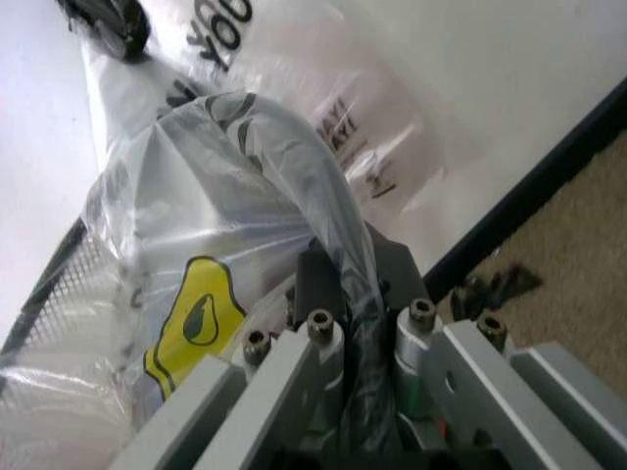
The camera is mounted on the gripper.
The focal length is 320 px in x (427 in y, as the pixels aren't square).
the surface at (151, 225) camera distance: 0.163 meters
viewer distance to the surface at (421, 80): 0.377 meters
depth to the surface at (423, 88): 0.380 meters
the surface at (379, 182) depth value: 0.363 meters
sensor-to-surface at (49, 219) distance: 0.458 meters
